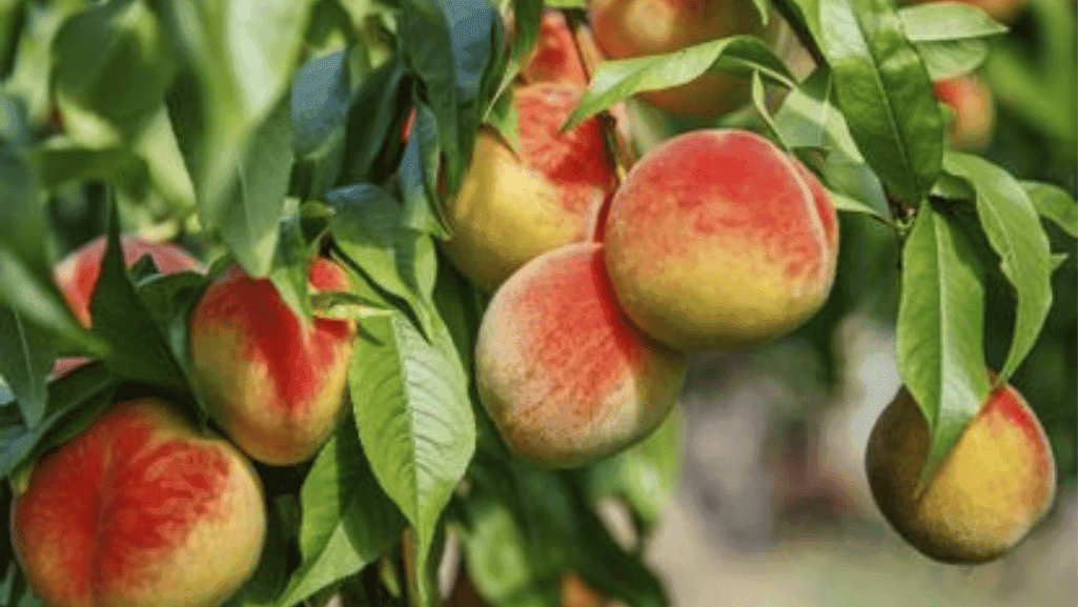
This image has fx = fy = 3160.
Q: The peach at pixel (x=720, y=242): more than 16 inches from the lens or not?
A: Yes
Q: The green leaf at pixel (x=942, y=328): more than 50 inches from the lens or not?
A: No
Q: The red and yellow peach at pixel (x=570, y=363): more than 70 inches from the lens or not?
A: No
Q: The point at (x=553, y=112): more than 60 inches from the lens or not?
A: No
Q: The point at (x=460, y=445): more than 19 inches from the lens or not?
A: Yes
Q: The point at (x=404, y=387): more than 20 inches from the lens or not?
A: Yes
